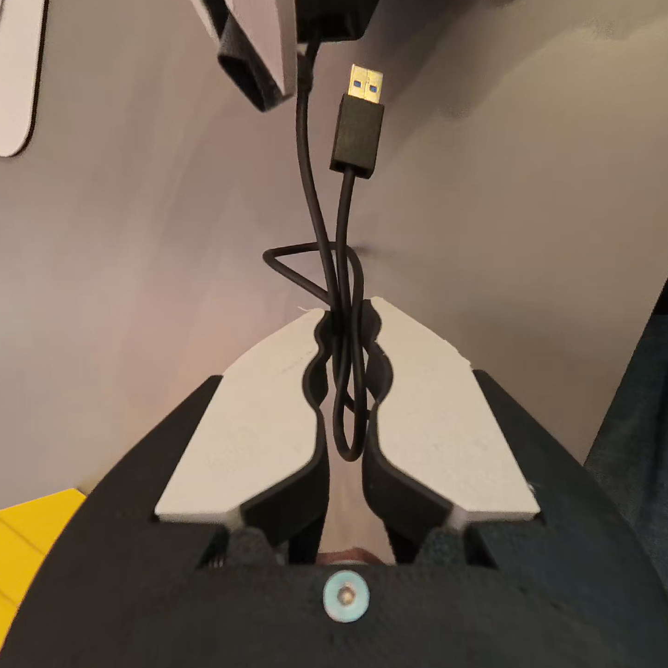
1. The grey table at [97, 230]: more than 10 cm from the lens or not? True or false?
True
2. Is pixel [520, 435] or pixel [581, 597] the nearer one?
pixel [581, 597]
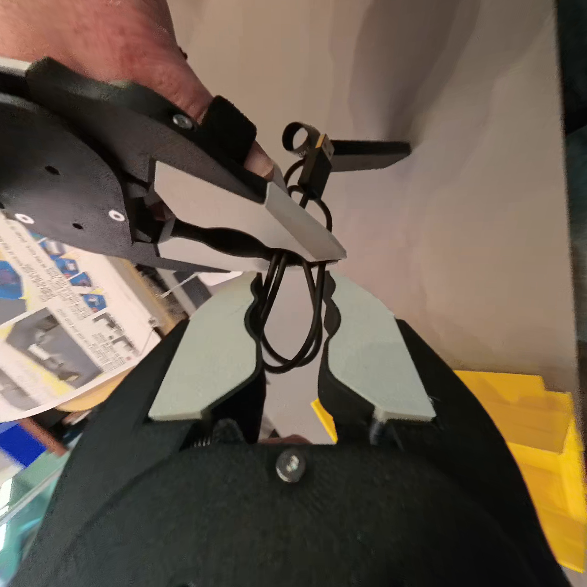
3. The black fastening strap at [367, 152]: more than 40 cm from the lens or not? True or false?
False
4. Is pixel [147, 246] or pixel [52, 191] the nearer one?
pixel [52, 191]
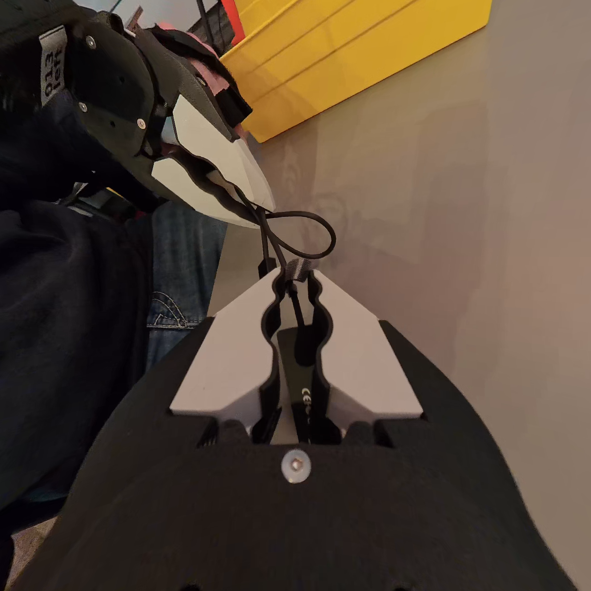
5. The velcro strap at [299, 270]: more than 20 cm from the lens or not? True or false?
False
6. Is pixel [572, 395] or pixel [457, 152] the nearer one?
pixel [572, 395]
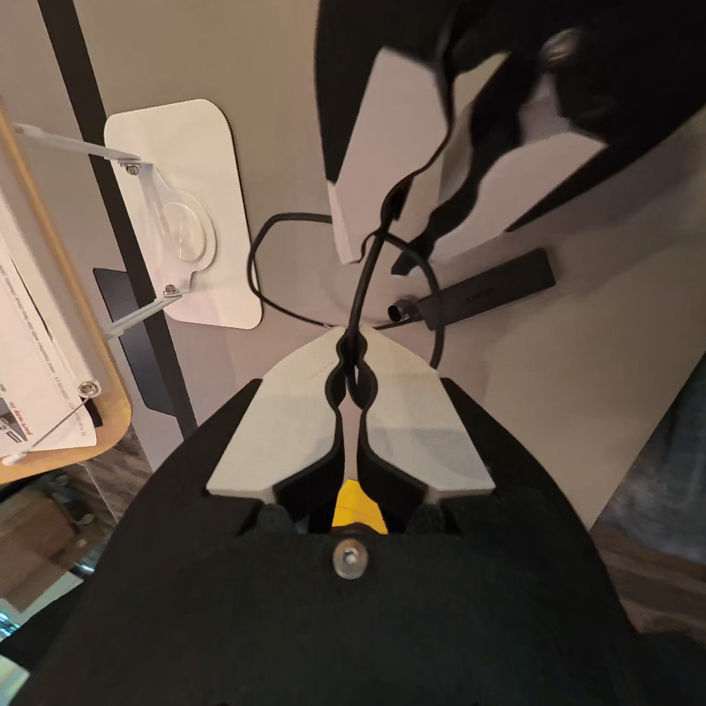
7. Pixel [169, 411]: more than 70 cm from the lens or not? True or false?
False
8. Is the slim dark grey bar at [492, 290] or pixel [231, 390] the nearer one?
slim dark grey bar at [492, 290]
